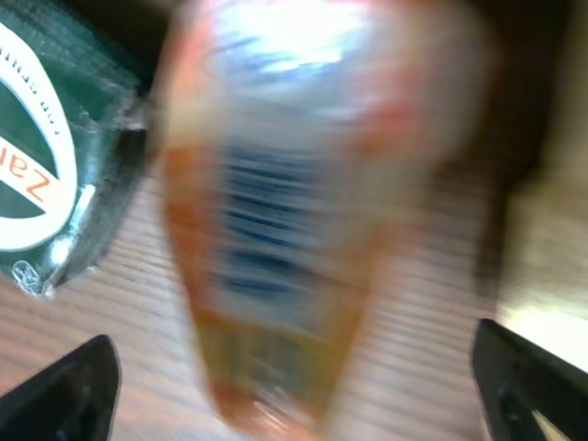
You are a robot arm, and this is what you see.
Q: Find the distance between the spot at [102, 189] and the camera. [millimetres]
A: 89 mm
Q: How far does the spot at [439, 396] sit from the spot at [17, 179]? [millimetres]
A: 131 mm
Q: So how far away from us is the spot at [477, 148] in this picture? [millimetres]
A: 95 mm
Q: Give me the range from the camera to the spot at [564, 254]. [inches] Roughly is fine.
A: 4 in
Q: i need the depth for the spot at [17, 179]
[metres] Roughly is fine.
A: 0.09 m
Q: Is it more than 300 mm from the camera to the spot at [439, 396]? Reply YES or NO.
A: NO
